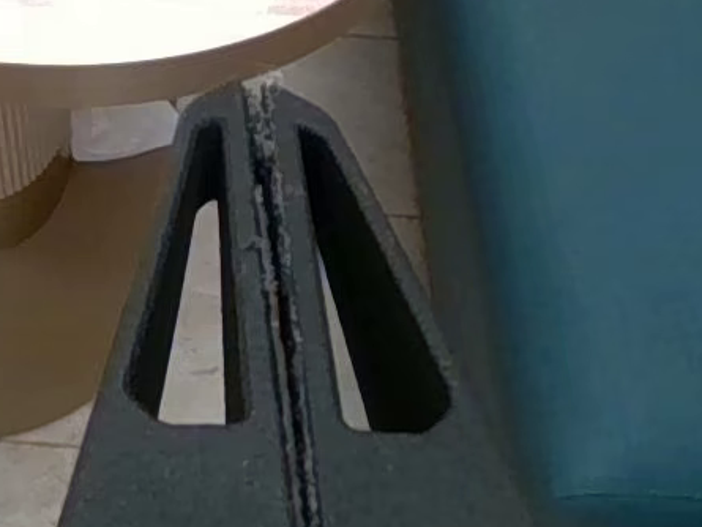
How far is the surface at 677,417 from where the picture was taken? 65.7 cm
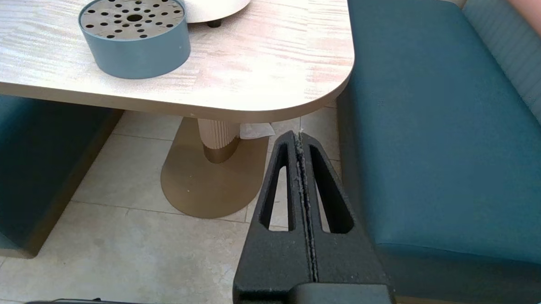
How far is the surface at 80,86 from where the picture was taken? 34.2 cm
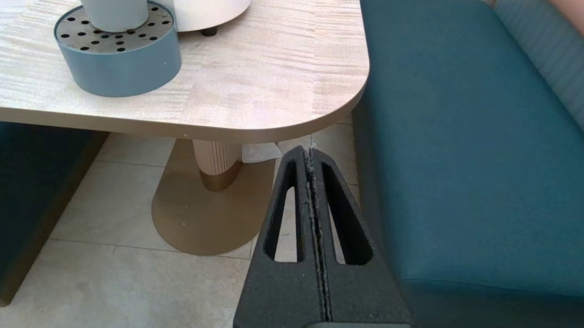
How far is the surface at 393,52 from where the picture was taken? 104.7 cm
